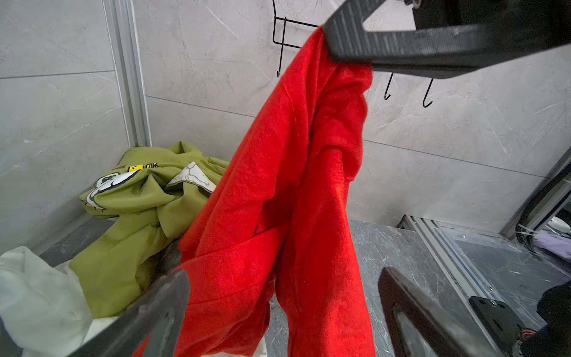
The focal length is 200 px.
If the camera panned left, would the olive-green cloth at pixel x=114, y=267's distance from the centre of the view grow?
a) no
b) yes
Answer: a
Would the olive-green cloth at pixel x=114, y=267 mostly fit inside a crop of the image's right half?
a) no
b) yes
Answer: a
